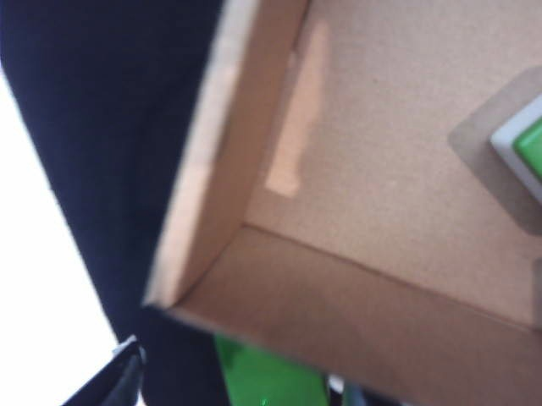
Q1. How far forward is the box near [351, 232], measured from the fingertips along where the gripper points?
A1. 48 mm

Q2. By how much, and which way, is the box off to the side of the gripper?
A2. right by 34 mm

